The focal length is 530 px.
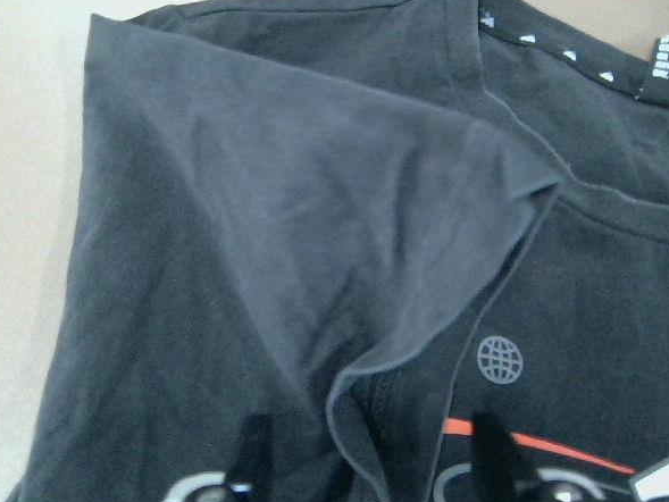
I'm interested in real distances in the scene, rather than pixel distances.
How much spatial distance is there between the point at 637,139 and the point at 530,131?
0.200 ft

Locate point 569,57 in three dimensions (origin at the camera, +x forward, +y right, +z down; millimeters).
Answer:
(277, 124, -102)

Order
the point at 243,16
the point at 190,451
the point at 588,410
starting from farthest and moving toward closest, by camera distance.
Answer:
the point at 243,16 → the point at 588,410 → the point at 190,451

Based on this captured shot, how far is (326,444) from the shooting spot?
20.5cm

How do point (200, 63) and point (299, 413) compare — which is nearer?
point (299, 413)

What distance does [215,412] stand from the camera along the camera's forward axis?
0.205 m

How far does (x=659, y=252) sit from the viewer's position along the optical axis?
0.825 feet

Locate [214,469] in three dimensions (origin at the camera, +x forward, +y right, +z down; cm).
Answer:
(19.5, -4.4, 8.0)

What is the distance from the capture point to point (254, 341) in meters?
0.219

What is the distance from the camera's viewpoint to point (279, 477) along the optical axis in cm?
19.7

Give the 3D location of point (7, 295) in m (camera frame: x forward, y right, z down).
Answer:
(0.203, -0.126, 0.017)

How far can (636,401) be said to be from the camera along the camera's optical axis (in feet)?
0.759

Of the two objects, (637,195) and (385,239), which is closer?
(385,239)

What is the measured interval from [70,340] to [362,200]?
0.429 feet

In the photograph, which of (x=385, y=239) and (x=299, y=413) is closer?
(x=299, y=413)

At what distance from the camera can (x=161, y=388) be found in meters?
0.206

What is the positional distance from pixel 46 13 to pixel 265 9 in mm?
101

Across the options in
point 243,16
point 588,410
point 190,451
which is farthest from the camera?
point 243,16

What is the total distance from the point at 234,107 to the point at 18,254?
10.9 cm

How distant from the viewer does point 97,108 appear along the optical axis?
0.228 m

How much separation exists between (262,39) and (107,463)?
19.5 centimetres

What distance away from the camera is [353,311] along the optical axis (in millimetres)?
221

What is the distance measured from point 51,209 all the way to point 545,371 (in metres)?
0.219
